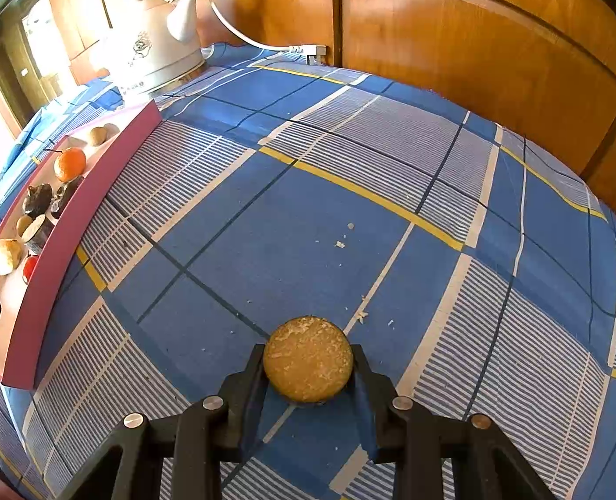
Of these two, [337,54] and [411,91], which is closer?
[411,91]

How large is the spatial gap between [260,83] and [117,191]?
0.21 metres

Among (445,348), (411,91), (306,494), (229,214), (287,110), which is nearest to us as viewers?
(306,494)

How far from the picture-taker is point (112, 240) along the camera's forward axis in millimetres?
161

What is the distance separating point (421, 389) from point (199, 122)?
285 mm

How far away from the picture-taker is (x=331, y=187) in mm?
180

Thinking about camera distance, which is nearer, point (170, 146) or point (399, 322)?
point (399, 322)

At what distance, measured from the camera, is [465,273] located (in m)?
0.14

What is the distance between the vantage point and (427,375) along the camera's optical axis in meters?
0.11

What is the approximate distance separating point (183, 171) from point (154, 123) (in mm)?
109

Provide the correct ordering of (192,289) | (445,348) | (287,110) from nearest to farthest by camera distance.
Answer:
(445,348), (192,289), (287,110)

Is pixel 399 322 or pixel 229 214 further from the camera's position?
pixel 229 214

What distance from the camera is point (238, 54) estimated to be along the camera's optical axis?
1.245ft

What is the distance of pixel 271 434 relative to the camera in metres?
0.10

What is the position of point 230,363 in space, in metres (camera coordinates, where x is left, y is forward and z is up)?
(0.038, 0.119, -0.054)

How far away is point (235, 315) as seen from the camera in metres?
0.13

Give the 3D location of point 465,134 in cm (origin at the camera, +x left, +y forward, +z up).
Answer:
(-15.4, 21.8, 12.0)

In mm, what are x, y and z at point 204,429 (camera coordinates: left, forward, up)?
(29, 59, -49)

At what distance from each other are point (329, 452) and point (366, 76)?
372 mm

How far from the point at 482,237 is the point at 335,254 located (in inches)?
4.04

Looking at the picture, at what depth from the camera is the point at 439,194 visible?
174 mm

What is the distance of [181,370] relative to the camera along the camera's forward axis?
4.56 inches

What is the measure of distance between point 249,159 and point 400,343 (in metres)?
0.17
